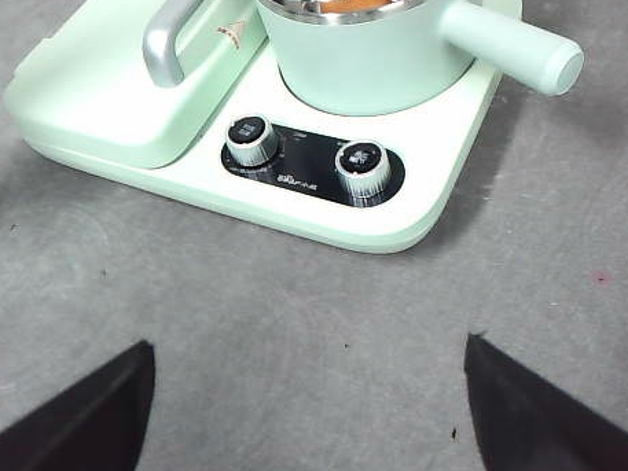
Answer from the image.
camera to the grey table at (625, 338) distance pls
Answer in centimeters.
36.3
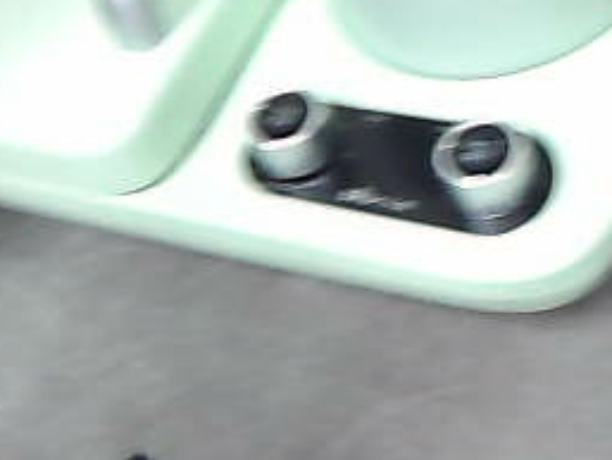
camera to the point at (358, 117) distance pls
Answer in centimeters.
44.0
